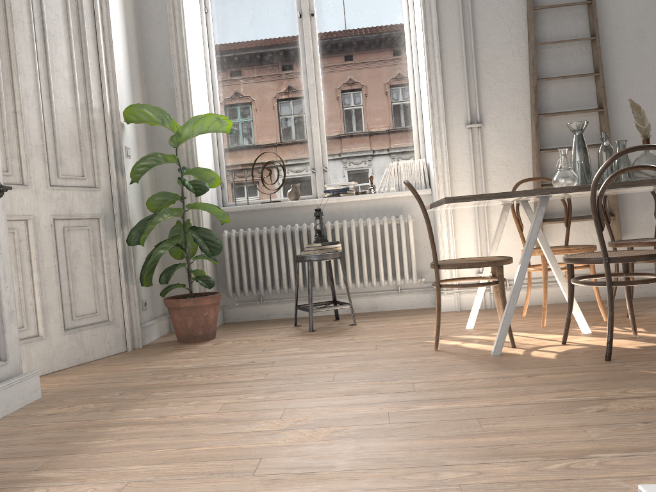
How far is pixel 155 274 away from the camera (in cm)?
431

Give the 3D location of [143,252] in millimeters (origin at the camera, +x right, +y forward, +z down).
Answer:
(-1335, 4117, 9)

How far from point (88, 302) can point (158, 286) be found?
843 mm

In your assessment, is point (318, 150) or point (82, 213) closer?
point (82, 213)

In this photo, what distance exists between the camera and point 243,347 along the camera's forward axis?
3.52 m

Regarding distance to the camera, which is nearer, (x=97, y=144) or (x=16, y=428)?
(x=16, y=428)

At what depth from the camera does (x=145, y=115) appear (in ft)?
12.7

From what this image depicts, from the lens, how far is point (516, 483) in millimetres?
1416

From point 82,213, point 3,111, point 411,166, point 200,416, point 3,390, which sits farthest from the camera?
point 411,166

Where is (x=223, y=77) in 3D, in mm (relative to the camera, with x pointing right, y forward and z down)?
(-889, 4853, -1484)

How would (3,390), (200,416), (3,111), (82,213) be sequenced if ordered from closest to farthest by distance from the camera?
(200,416)
(3,390)
(3,111)
(82,213)

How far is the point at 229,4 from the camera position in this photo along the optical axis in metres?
4.82

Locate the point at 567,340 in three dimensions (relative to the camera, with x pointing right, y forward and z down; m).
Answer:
(1.25, 2.96, 0.47)

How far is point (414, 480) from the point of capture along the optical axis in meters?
1.48

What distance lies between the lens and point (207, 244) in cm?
384

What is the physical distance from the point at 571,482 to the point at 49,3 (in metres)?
3.66

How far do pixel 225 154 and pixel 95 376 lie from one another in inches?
93.9

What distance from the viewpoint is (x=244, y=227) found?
4.65 meters

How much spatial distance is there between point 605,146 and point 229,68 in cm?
310

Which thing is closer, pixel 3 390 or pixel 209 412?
pixel 209 412

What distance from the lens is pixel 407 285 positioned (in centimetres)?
456

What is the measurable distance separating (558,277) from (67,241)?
284cm

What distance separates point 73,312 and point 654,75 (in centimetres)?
427
